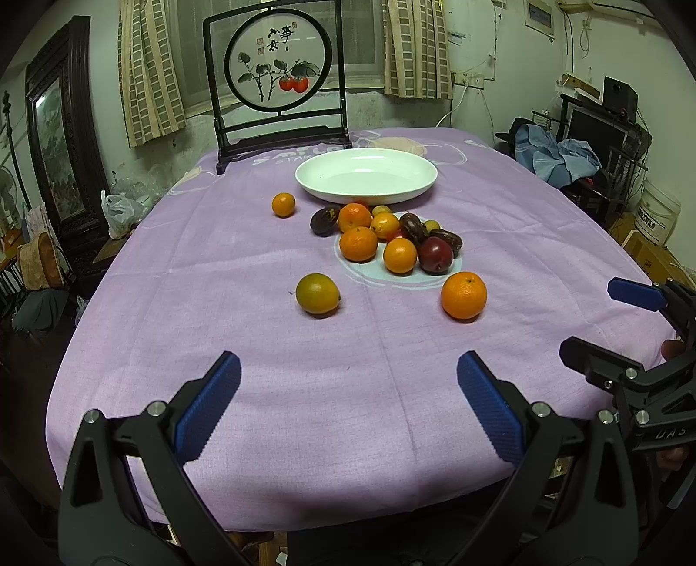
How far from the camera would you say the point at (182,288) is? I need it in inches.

Estimated at 11.2in.

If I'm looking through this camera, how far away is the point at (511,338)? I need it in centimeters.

The depth is 21.2cm.

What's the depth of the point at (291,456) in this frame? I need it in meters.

0.150m, roughly.

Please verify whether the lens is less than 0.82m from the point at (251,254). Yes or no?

Yes

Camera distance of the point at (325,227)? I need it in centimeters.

I'd say 34.4cm.

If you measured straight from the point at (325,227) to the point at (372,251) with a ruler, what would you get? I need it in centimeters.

Roughly 7.9cm.

